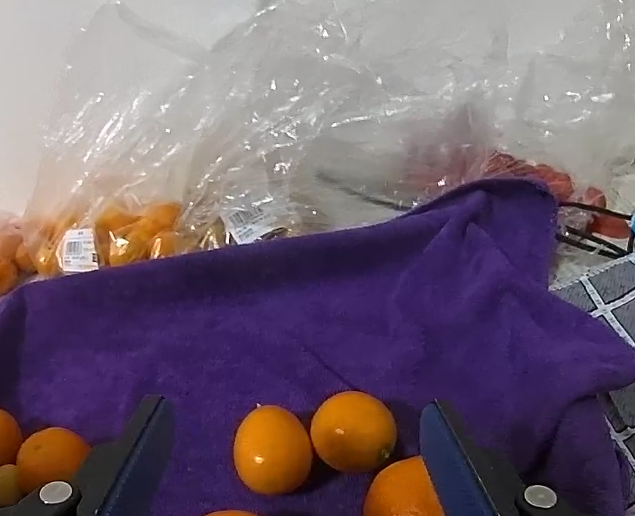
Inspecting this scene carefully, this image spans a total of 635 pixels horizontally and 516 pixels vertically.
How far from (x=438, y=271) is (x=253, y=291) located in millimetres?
114

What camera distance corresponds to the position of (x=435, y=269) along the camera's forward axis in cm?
24.4

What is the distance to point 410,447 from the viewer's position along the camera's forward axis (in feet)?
0.573

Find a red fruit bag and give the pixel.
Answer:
(530, 170)

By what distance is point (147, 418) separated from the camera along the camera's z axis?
0.301 ft

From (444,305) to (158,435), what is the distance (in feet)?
0.556

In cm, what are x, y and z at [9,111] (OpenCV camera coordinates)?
(-31.6, -15.9, 37.5)

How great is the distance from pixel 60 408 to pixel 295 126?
23.1 centimetres

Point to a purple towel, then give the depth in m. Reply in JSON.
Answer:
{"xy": [288, 317], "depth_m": 0.263}

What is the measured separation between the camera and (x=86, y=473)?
0.072m

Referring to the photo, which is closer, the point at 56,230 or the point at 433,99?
the point at 433,99

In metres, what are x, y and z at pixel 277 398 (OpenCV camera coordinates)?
(-0.019, 0.068, 0.212)

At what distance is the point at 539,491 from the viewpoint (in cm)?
7.2

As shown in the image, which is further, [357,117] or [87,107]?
[87,107]

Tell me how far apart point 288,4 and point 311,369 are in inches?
12.00

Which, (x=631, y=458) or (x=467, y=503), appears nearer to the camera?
(x=467, y=503)

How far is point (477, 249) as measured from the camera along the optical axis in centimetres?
23.4

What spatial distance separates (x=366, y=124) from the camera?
10.61 inches

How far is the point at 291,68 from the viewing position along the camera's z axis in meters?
0.282
